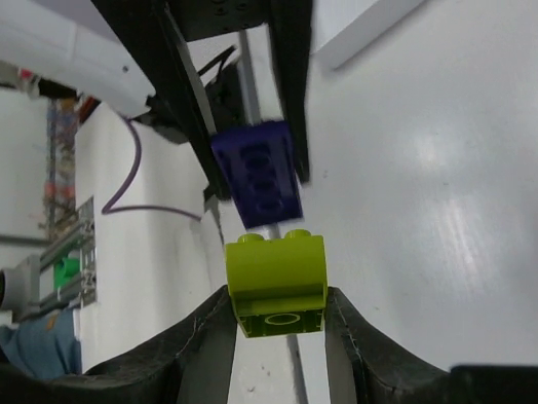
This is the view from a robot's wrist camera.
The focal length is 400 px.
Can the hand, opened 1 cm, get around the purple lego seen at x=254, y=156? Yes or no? no
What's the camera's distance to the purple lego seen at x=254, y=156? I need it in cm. 16.3 cm
